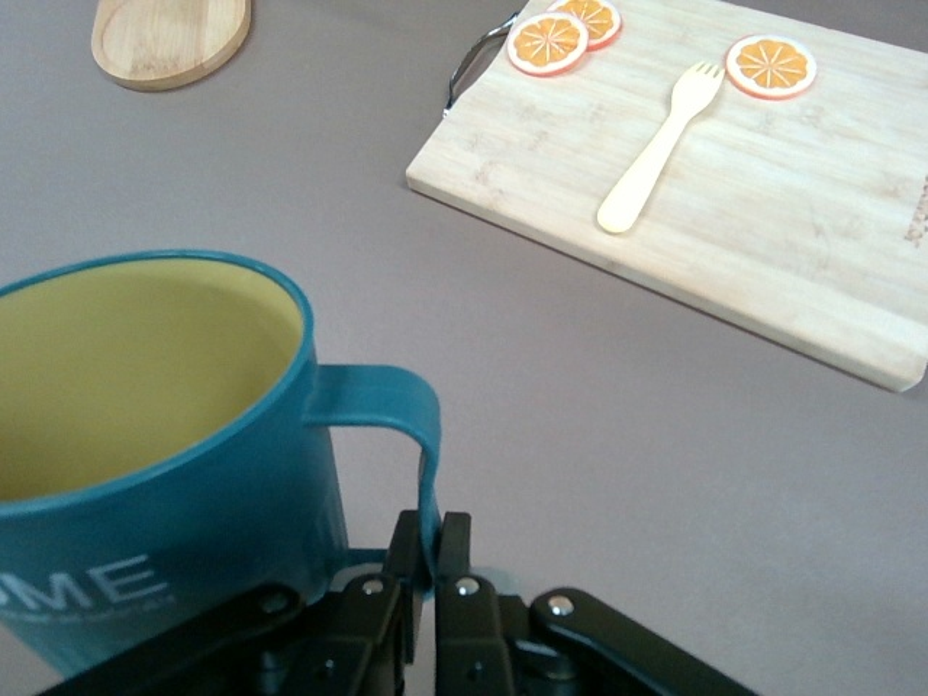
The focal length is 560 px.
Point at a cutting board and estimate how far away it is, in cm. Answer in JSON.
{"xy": [152, 44], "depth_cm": 46.9}
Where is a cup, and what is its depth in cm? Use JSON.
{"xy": [168, 402], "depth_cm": 17.3}
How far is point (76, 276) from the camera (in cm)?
14.8
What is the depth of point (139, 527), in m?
0.098
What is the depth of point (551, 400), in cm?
33.2
